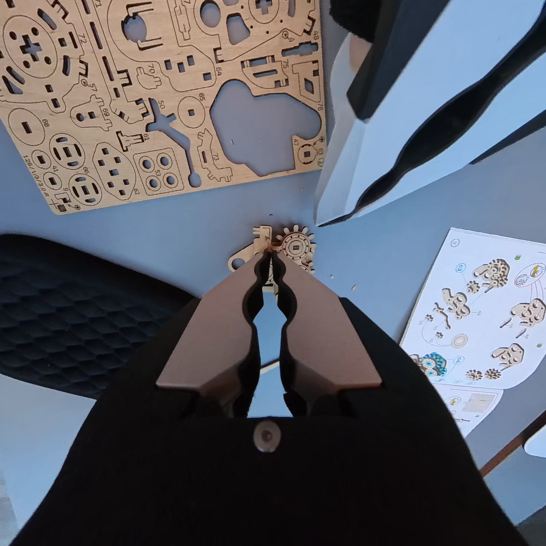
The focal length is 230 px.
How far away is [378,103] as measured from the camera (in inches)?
2.60

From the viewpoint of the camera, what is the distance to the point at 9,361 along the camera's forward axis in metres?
0.177

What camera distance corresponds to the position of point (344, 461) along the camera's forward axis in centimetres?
4.6

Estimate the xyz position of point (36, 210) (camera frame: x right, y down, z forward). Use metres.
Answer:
(-0.155, -0.041, 0.152)

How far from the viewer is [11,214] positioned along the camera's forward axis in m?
0.152

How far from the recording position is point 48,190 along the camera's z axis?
14.6 cm

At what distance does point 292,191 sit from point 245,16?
0.088 meters

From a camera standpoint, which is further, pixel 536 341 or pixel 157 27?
pixel 536 341

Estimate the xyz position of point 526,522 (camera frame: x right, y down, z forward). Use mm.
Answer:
(2443, 2406, 2242)

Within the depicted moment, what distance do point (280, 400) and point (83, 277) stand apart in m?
0.204

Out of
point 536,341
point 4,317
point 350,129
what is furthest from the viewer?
point 536,341

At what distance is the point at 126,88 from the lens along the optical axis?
128mm

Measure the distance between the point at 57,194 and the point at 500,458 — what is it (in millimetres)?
544

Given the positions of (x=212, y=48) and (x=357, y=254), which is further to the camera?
(x=357, y=254)

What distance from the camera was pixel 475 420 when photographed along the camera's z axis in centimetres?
26.5

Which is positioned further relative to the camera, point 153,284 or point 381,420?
point 153,284

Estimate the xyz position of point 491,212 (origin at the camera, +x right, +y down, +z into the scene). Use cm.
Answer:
(15.8, -4.4, 16.9)

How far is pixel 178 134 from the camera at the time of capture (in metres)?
0.140

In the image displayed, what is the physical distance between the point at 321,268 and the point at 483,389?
0.227 metres

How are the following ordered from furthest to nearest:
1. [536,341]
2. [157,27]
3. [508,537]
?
[536,341], [157,27], [508,537]

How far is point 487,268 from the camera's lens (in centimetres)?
18.7

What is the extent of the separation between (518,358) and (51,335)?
1.317 feet

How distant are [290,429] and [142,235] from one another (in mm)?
159
